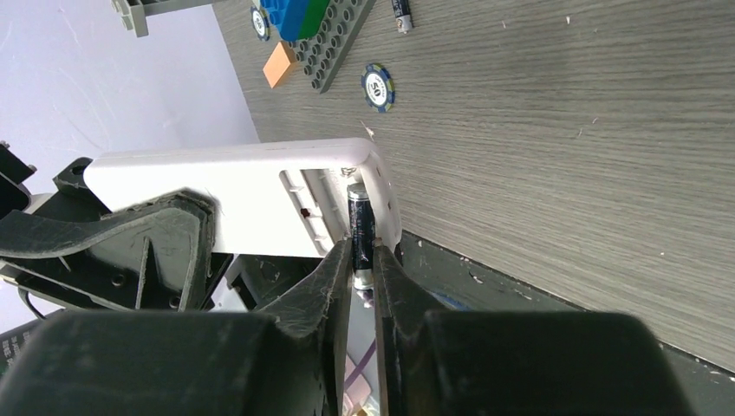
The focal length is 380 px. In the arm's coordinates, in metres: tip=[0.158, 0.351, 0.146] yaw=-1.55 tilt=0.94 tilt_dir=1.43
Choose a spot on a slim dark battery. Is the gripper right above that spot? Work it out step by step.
Slim dark battery: pixel (358, 201)
Where the gripper would land: (555, 143)
Offset right in the picture ≈ 0.000 m
Offset up in the picture ≈ 0.028 m, ignoring height (the point only appears below the landing spot because of the viewpoint)
Picture right, in the arm's axes = (cos(yaw), sin(yaw)) = (cos(-1.55), sin(-1.55)) = (0.021, -1.000)
Picture up, in the arm's axes = (-sin(yaw), cos(yaw)) = (1.000, 0.021)
Move = offset right × picture right + offset up × picture up = 0.000 × (0.021, -1.000) + 0.028 × (1.000, 0.021) = (0.028, 0.001) m
New position = tip + move = (0.158, 0.351) + (0.028, 0.001) = (0.186, 0.352) m
Distance to move = √(0.028² + 0.001²) = 0.028 m
Lined up (within 0.02 m)? 0.028 ≥ 0.02, so no
